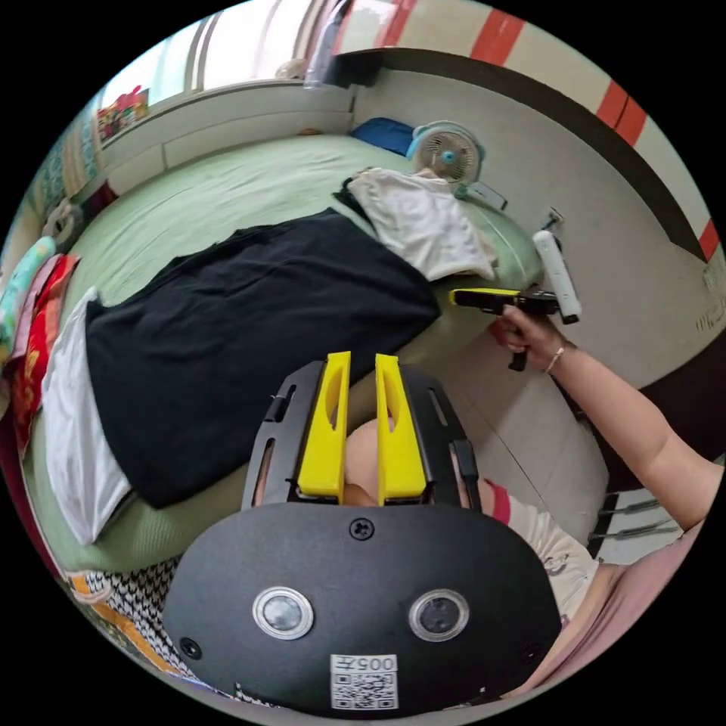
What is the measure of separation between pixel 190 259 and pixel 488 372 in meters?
1.370

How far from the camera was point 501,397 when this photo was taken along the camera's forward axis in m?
1.072

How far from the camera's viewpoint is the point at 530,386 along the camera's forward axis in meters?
1.155

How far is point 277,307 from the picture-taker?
35.7cm

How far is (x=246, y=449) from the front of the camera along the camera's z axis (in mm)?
280

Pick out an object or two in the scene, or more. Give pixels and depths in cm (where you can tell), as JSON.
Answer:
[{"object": "green bed", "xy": [226, 181]}, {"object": "black t-shirt", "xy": [249, 333], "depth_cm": 33.0}, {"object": "white cloth", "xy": [76, 423]}]

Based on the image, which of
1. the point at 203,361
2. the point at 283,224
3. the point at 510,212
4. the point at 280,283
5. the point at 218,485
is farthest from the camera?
the point at 510,212

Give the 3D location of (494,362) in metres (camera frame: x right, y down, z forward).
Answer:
(0.775, -0.028, 1.152)

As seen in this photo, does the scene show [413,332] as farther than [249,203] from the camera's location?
No

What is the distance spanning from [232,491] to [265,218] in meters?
0.625

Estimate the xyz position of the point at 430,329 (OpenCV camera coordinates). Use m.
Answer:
(0.132, -0.078, 0.425)

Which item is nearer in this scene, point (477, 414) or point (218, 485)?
point (218, 485)

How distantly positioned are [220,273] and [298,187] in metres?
0.447

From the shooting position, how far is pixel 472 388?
105.2 centimetres

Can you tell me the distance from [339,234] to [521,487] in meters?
1.447

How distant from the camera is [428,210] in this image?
397mm

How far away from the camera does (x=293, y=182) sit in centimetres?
55.4

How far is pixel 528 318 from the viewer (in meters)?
0.255
